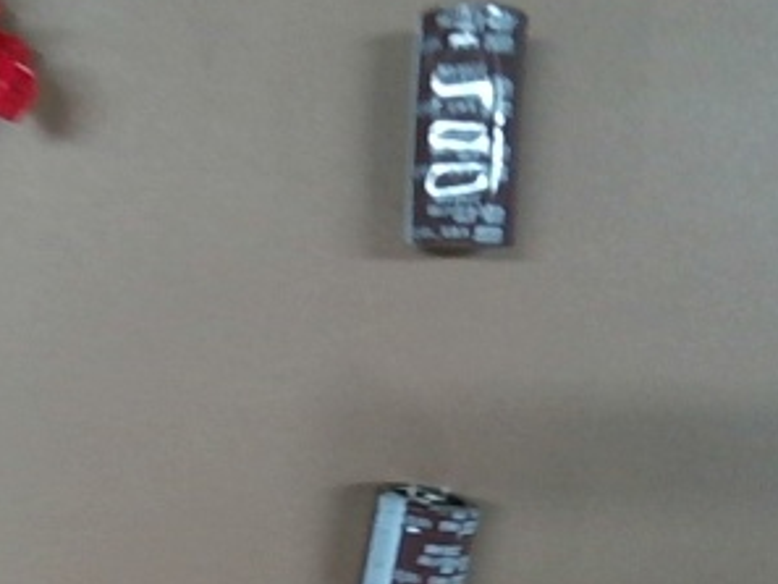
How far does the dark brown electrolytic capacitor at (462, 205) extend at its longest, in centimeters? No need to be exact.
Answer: My estimate is 6cm.
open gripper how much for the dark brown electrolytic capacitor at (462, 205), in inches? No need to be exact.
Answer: Just about 1in.
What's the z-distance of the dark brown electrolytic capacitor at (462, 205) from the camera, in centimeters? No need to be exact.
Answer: It's about 27cm away.
